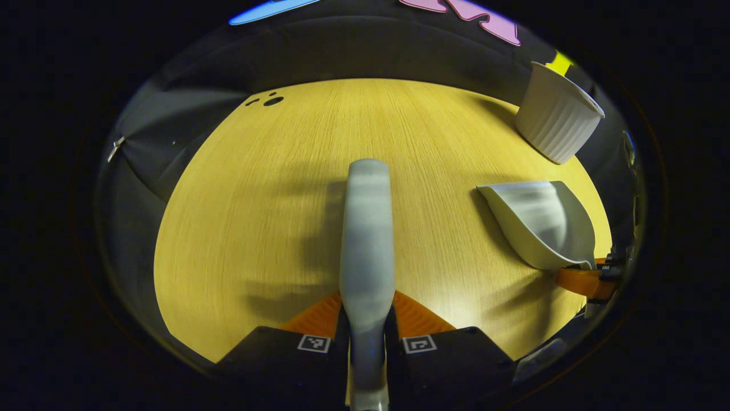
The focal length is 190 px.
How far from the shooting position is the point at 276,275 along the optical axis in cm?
16.2

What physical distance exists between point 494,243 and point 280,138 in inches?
14.11

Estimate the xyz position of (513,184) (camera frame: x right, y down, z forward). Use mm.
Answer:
(226, -43, 207)

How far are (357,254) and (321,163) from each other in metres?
0.161

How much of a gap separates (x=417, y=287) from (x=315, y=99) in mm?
437

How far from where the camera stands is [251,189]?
8.44 inches

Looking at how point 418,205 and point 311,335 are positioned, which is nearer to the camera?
point 311,335

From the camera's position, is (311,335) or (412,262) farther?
(412,262)

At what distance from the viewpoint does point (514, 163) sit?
232 mm

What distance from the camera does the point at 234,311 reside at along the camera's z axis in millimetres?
138

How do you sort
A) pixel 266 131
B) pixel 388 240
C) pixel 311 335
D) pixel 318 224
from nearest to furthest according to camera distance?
1. pixel 311 335
2. pixel 388 240
3. pixel 318 224
4. pixel 266 131

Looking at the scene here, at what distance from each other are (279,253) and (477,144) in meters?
0.341

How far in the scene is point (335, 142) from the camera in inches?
9.79

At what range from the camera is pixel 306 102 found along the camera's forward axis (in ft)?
1.062

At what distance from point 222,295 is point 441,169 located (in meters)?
0.334

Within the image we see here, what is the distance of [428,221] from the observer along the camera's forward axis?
19.0cm

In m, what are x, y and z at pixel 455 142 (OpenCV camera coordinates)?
(0.146, -0.123, 0.248)

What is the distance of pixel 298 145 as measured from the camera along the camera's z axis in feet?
0.820

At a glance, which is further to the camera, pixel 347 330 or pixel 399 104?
pixel 399 104

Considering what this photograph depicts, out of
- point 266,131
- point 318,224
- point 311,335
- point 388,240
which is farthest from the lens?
point 266,131

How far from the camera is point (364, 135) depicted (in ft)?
0.839

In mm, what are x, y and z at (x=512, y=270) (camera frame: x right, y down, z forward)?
(180, 84, 154)

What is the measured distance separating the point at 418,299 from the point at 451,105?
423 millimetres
